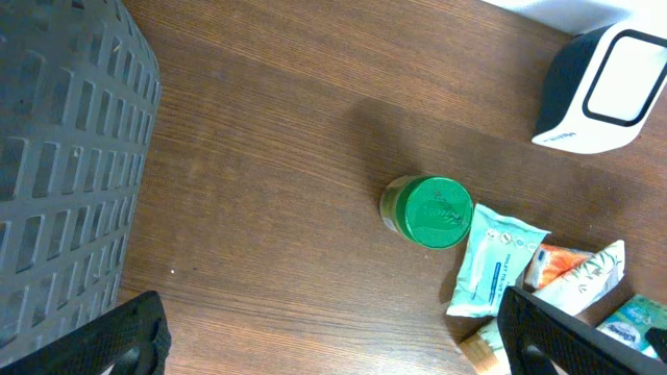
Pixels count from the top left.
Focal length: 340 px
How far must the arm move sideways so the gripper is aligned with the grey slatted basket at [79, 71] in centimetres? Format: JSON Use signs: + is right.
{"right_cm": -13.5}
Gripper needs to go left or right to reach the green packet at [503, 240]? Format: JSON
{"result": "right"}
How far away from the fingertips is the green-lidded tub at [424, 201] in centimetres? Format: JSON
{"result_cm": 21.9}
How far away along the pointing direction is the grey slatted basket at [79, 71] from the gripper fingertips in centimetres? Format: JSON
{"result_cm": 11.6}
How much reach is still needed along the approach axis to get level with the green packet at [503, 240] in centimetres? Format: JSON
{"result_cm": 24.0}
